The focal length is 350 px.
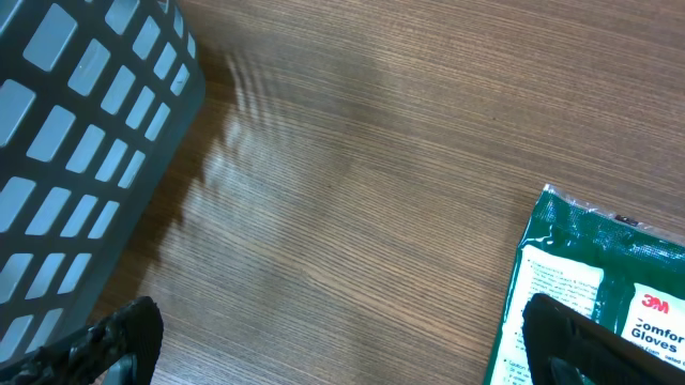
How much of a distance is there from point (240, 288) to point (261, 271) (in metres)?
0.020

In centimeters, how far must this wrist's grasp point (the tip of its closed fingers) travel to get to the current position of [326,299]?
16.4

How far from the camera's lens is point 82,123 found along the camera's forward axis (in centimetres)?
17.9

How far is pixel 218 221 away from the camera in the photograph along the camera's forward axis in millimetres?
274

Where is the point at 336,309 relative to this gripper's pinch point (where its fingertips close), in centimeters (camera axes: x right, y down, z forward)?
(-0.5, 5.0, 15.6)

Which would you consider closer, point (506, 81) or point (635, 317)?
point (635, 317)

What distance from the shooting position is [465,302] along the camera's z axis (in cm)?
24.5

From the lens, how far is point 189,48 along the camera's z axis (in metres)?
0.247

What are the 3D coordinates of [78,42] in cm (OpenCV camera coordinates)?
(-12.4, -7.1, 16.1)

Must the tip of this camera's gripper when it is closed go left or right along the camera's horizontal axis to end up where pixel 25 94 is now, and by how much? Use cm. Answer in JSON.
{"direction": "left", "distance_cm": 13.4}

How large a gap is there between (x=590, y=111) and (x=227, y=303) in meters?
0.317

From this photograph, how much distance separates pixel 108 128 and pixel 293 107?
13.7cm

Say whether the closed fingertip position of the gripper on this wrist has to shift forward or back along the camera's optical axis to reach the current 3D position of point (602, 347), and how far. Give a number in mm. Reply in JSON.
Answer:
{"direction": "back", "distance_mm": 26}

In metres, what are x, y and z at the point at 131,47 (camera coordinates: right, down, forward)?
(-0.119, -0.081, 0.192)

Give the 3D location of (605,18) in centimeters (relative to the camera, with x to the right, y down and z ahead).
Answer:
(22.0, -14.8, 29.0)

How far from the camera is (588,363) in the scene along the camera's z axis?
70 millimetres

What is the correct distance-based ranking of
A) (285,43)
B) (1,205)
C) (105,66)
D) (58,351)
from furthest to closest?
(285,43) → (105,66) → (1,205) → (58,351)

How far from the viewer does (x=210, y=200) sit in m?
0.278

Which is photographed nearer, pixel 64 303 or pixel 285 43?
pixel 64 303

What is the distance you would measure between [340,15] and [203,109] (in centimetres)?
14.8

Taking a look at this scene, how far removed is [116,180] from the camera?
220mm

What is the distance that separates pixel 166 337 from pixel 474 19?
1.176 feet

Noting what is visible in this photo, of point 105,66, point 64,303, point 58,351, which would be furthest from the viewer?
point 64,303

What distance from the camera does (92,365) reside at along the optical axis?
0.068 metres

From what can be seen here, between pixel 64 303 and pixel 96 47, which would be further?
pixel 64 303

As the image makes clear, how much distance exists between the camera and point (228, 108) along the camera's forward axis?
11.69 inches

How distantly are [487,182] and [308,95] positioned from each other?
0.160 metres
